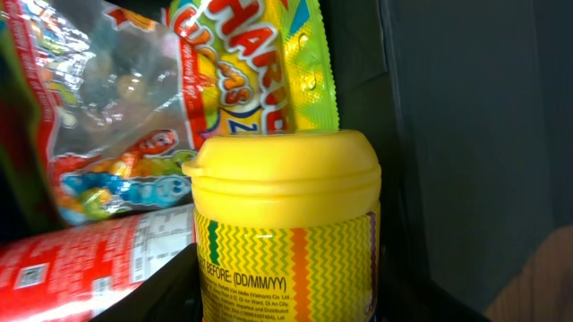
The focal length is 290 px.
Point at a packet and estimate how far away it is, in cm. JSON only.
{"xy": [136, 93], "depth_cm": 13.3}
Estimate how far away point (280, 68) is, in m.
0.15
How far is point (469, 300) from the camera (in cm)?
14.7
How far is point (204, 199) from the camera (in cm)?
7.4
